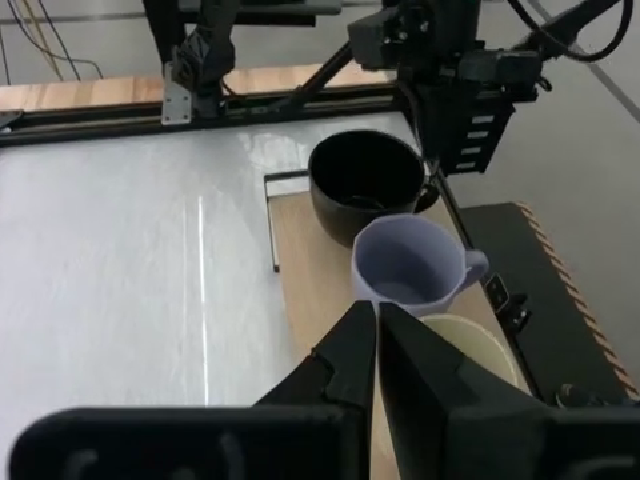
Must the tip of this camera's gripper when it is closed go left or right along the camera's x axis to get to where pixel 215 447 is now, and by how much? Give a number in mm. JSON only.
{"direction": "left", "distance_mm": 23}

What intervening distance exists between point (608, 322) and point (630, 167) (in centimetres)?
81.1

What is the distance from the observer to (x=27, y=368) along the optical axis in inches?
20.58

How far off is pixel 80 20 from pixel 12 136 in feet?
6.569

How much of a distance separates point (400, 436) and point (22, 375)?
58.5 centimetres

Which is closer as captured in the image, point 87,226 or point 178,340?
point 178,340

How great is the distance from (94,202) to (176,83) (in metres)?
0.255

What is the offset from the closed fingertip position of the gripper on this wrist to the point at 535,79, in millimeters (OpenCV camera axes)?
(143, -138, 201)

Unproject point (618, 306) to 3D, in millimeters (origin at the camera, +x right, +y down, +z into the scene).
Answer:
(1017, 225, 1419)

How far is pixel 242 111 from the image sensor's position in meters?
0.793

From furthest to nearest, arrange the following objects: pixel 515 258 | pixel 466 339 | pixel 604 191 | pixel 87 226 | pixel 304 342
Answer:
pixel 604 191 → pixel 515 258 → pixel 87 226 → pixel 304 342 → pixel 466 339

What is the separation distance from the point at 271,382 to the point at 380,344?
45.8cm

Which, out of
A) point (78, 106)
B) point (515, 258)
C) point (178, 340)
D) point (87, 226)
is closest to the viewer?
point (178, 340)

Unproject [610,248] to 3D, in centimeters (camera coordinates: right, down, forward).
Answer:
(107.8, 3.2, 155.0)

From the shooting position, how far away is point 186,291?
1.938ft

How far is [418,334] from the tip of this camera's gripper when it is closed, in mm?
26

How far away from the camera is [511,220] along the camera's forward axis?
1.603 m

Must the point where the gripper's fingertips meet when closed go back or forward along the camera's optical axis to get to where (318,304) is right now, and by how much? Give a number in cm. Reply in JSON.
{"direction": "forward", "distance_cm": 30.5}

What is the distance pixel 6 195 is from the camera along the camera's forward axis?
2.248ft

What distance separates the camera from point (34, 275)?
60.1 centimetres

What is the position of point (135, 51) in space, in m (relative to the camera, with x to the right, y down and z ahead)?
(-0.912, -0.934, 2.170)

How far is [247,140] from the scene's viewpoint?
772 millimetres

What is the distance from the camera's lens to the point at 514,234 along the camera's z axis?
1569mm

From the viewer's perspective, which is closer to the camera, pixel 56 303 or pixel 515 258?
pixel 56 303

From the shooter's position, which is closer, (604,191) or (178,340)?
(178,340)

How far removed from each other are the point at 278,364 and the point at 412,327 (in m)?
0.468

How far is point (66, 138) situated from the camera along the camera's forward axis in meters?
0.764
